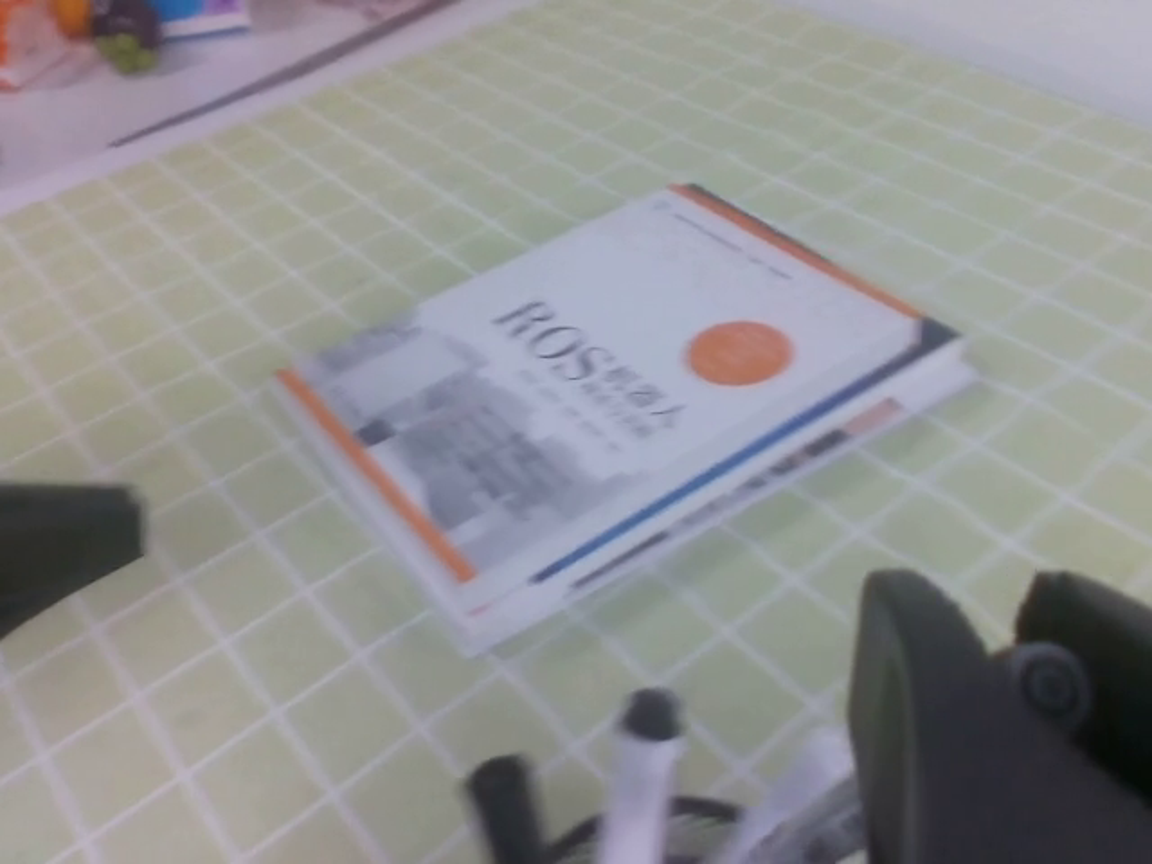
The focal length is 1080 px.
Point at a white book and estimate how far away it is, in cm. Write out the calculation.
Position in the image: (558, 405)
Endpoints: (364, 508), (851, 275)
Span in pixels = sqrt((851 - 364)**2 + (508 - 275)**2) = 540 px
Real span ~ 27.1 cm
Distance = focal length * real span / span in pixels = 1080 * 27.1 / 540 = 54.2 cm
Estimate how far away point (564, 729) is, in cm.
41.8
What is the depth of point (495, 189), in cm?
73.3
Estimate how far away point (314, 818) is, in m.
0.402
